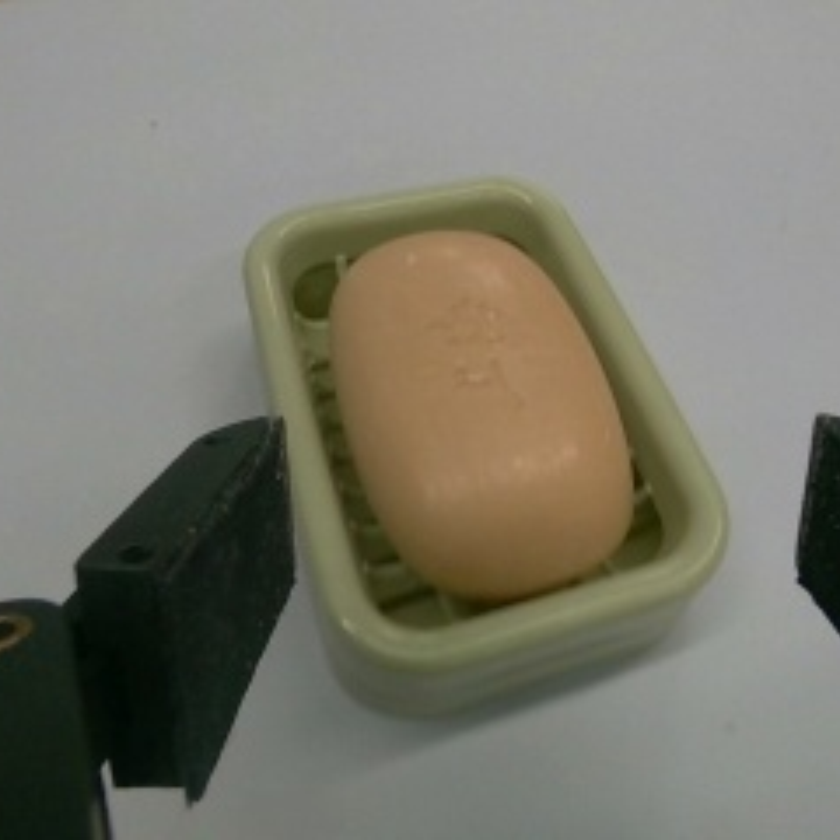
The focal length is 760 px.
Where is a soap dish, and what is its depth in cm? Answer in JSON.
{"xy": [432, 652], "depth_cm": 13.5}
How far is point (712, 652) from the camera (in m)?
0.17
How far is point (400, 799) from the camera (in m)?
0.15
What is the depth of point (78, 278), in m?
0.22
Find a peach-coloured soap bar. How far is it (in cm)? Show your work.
Position in the image: (474, 390)
Endpoints: (356, 452), (598, 372)
Size in pixels = sqrt((598 - 356)^2 + (452 - 372)^2) = 255 px
Actual size: about 5.1 cm
Depth = focal length * actual size / size in pixels = 760 * 5.1 / 255 = 15.2 cm
